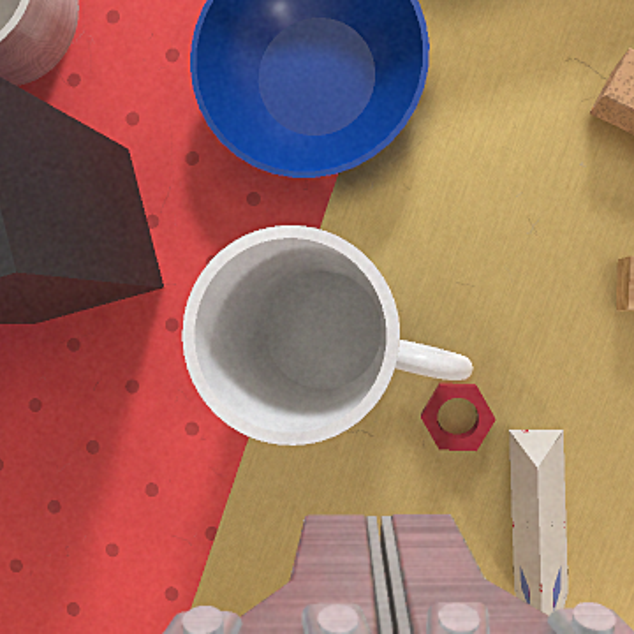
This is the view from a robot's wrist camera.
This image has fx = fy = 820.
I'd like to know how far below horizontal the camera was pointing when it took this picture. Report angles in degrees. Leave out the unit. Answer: 83
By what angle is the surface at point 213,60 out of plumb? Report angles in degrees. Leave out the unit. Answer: 29
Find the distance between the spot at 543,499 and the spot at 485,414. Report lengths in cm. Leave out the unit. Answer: 8
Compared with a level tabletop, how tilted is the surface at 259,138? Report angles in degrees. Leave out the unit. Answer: 50
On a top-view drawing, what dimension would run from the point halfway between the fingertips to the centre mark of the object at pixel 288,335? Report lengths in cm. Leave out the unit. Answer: 5
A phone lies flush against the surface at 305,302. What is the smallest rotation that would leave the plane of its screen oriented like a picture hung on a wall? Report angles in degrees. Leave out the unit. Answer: 90
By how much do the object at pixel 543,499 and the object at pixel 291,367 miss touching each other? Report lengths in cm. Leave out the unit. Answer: 4
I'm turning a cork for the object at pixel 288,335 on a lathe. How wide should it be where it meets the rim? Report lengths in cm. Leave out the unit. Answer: 8
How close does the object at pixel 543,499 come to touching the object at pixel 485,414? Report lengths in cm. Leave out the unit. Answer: 1
